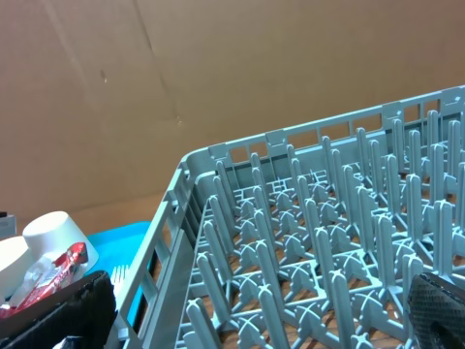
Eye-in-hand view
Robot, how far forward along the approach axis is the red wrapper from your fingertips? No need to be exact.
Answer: 218 mm.
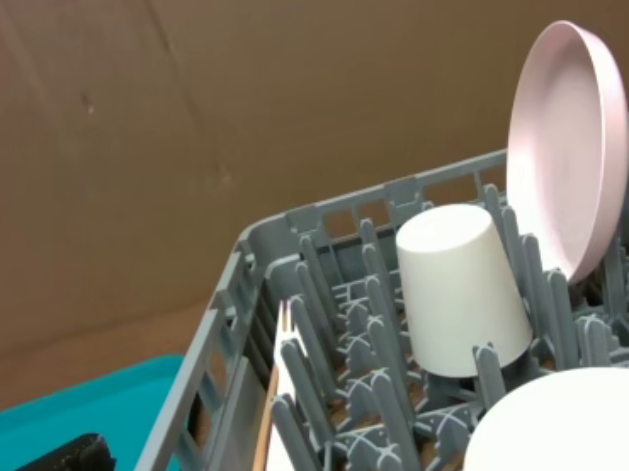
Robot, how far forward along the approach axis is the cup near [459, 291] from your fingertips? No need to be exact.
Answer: 198 mm.
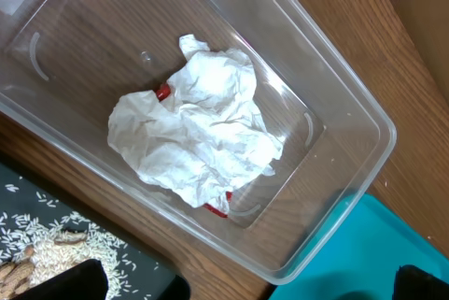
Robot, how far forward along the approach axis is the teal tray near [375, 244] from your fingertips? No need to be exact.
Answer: 275 mm.
